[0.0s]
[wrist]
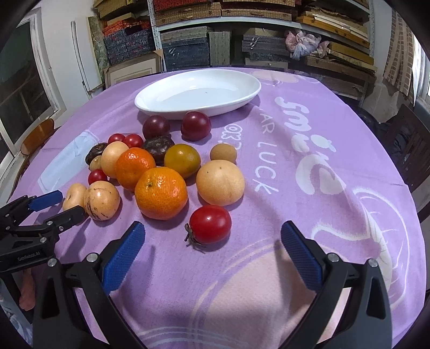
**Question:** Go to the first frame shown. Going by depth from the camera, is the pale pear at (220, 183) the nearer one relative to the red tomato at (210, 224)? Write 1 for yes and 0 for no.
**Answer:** 0

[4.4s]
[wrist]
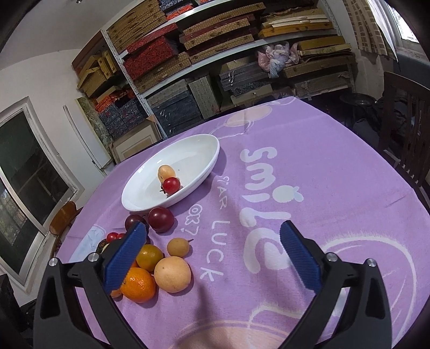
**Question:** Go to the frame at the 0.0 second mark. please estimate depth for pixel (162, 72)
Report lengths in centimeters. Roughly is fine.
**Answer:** 115

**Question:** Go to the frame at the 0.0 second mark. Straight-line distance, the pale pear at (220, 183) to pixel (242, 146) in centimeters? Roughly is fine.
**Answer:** 9

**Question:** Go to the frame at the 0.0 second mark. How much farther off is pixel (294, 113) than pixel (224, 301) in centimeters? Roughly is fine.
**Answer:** 17

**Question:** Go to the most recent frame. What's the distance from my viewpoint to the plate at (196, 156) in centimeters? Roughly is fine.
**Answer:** 40

